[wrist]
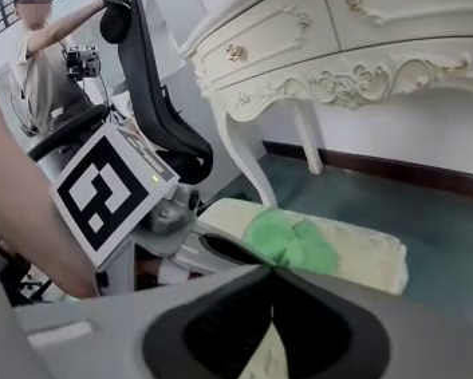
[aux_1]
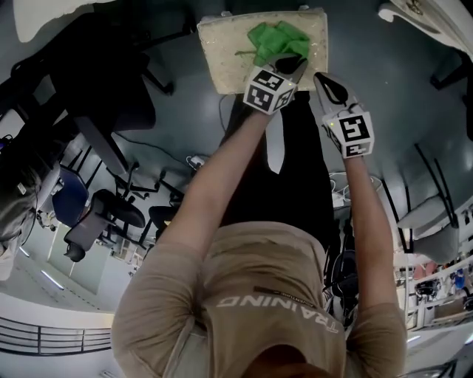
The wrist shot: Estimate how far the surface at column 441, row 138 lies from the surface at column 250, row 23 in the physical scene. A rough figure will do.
About 71 cm.
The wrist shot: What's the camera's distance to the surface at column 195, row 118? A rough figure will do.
About 119 cm from the camera.
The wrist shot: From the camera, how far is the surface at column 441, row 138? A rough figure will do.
I'd say 45 cm.
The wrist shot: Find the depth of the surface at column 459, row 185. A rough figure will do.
Its depth is about 46 cm.
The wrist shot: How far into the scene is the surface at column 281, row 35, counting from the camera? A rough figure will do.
27 cm, roughly.
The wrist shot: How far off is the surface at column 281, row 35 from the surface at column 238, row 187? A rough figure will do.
Straight line: 107 cm.
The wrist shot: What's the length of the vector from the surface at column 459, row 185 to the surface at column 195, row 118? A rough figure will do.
It comes to 135 cm.
